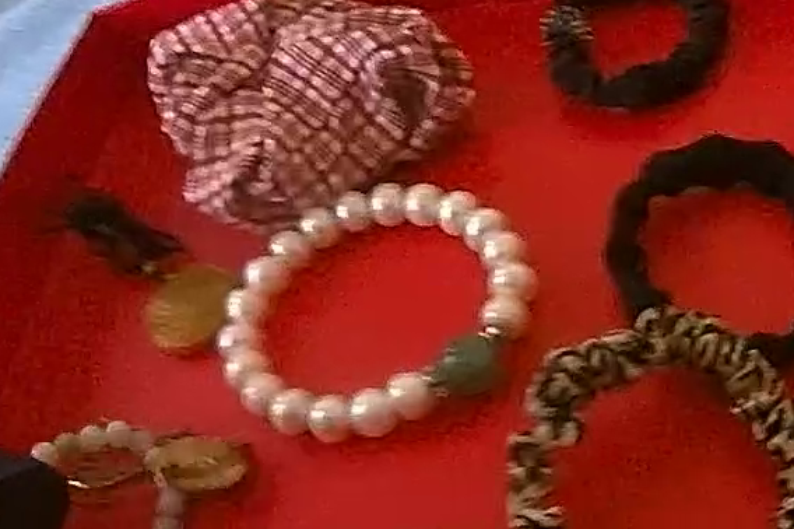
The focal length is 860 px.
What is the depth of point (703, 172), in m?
0.172
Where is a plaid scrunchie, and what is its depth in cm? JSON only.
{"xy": [294, 94], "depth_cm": 20.2}
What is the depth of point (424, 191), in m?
0.194
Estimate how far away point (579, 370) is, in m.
0.144
